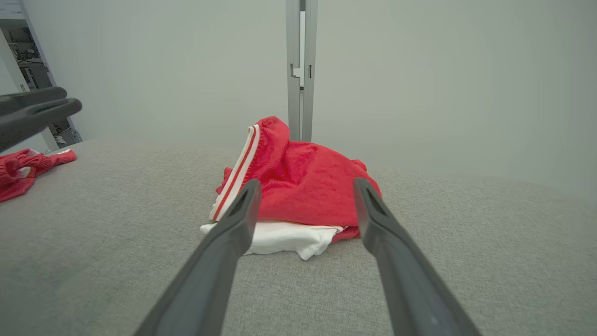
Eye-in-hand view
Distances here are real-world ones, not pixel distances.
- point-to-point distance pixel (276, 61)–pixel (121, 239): 58.9 cm
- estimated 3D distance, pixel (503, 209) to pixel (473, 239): 10.2 cm
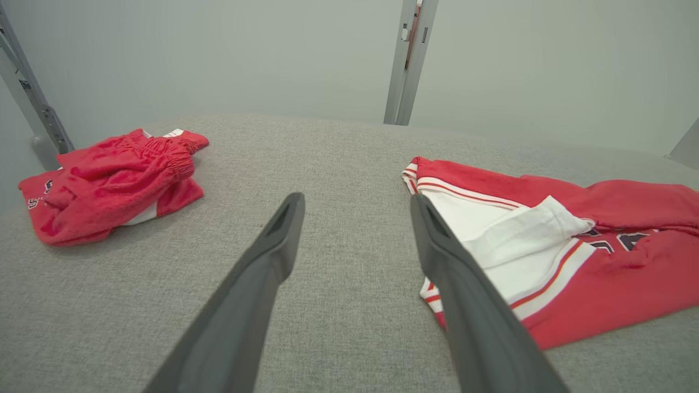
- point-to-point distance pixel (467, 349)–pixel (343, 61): 73.0 cm
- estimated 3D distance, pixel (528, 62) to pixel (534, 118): 17.2 cm
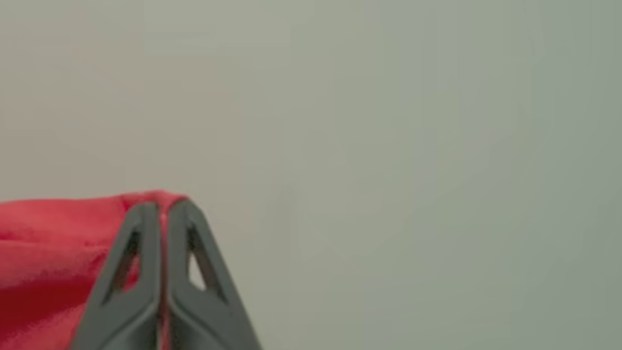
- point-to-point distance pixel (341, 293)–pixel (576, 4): 21.9 cm
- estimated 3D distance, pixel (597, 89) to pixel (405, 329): 18.5 cm
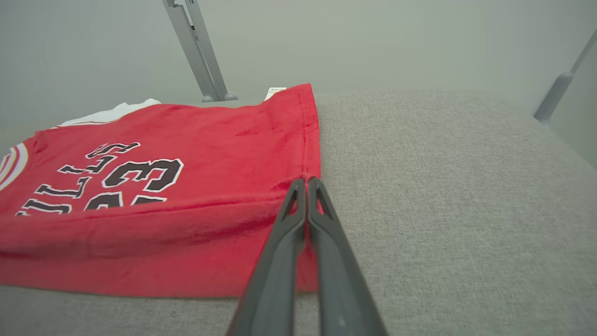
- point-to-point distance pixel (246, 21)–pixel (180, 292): 58.7 cm
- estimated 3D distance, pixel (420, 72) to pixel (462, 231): 56.7 cm
